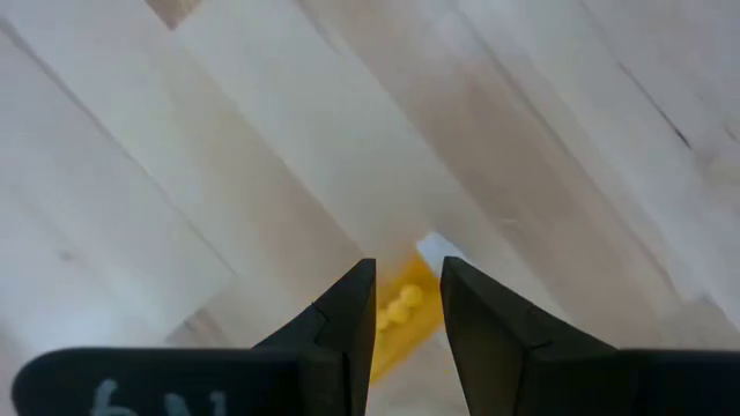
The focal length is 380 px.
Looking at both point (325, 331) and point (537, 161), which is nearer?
point (325, 331)

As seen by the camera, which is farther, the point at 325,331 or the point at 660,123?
the point at 660,123

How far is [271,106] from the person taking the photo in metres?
0.13

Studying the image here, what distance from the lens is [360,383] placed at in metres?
0.07

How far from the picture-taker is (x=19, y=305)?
0.496ft

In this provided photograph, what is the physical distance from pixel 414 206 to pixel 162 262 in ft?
0.33

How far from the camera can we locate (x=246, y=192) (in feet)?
0.45

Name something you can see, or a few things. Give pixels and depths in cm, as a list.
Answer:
- white cap (436, 245): 13.4 cm
- small orange bottle (398, 312): 13.8 cm

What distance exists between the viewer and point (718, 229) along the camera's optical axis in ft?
0.41

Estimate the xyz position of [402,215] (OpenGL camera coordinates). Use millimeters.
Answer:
(10, -2, -133)

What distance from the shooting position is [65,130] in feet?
0.45

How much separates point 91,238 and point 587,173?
185mm

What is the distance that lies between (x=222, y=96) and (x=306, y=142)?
0.03m

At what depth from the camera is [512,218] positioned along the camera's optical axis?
0.13 meters

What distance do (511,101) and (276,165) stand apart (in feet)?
0.27

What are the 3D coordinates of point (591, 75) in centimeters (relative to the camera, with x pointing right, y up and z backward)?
(7.0, 4.4, -12.1)

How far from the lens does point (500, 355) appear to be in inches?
2.62

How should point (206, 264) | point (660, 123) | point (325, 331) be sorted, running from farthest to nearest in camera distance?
point (206, 264)
point (660, 123)
point (325, 331)
